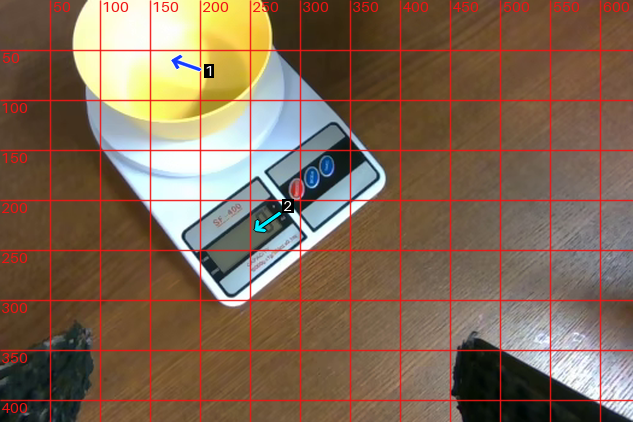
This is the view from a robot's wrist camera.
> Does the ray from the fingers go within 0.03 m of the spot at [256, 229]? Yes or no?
No.
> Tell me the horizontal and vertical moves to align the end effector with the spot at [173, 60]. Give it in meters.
0.076 to the left, 0.050 up
